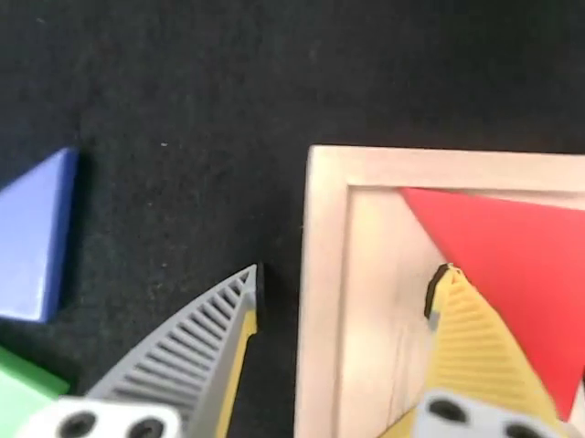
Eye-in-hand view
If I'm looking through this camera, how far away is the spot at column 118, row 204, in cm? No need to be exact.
11
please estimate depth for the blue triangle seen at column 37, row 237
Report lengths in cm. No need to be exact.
10
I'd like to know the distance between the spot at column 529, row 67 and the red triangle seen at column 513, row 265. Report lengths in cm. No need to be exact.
6
